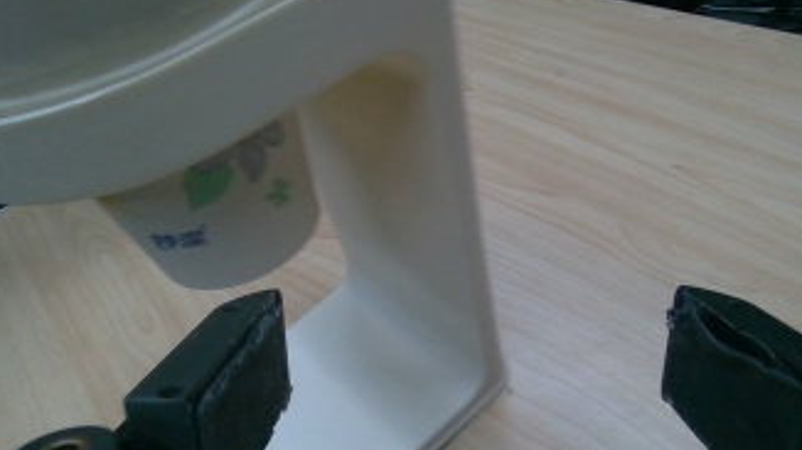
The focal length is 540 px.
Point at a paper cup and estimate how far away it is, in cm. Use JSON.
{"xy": [222, 220], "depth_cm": 13.3}
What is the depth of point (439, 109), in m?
0.138
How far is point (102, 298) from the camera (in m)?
0.333
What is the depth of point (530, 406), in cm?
23.7
